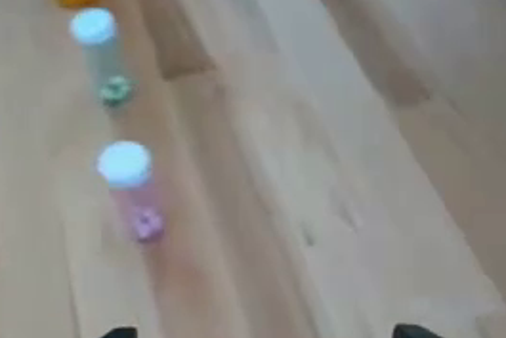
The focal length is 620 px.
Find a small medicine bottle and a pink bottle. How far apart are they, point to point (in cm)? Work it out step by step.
Small medicine bottle: pixel (92, 25), depth ~ 38.8 cm
Pink bottle: pixel (126, 161), depth ~ 32.4 cm
Difference in the image plane ~ 9.9 cm
Depth difference = 38.8 - 32.4 = 6.4 cm
Straight-line distance = sqrt(difference in the image plane**2 + depth difference**2) = sqrt(9.9**2 + 6.4**2) = 11.8 cm
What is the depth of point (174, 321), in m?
0.340
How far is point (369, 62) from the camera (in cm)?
42.5
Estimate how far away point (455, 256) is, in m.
0.339
